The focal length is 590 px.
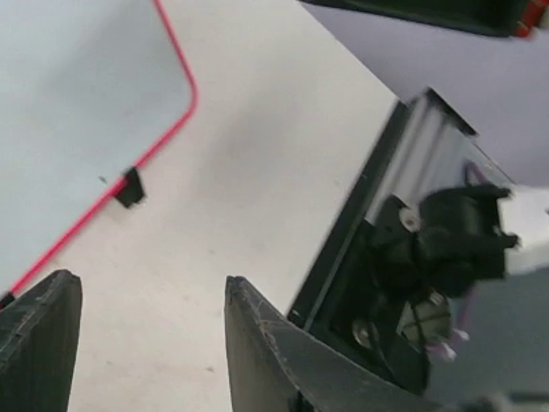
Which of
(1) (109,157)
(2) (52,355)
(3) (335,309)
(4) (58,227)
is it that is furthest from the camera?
(3) (335,309)

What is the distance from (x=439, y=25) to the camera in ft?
0.798

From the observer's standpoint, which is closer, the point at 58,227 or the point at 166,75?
the point at 58,227

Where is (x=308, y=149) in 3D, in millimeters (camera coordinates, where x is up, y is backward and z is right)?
(62, -668, 35)

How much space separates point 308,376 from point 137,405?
1.306 feet

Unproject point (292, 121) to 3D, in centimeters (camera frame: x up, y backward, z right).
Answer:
(9.4, -67.2, 1.7)

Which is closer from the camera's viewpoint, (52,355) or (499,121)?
(52,355)

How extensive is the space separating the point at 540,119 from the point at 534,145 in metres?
0.041

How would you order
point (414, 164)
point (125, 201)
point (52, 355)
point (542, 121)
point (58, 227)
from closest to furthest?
point (52, 355) → point (58, 227) → point (125, 201) → point (414, 164) → point (542, 121)

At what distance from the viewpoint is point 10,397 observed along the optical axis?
8.2 cm

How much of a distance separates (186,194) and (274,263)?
11.0 cm

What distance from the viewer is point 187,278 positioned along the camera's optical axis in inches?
20.24

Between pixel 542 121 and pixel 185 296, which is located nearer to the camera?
pixel 185 296

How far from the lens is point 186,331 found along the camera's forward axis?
0.493 metres

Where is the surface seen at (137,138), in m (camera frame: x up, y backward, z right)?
(0.057, -0.491, -0.117)

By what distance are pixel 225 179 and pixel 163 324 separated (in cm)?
16.6

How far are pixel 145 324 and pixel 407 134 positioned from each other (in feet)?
1.478

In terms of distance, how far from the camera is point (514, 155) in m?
0.872

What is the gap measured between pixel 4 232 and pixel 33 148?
0.212 ft

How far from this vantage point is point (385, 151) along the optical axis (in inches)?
29.40

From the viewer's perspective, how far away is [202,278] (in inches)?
20.60

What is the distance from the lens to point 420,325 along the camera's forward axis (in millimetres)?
653

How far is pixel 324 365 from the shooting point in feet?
0.295
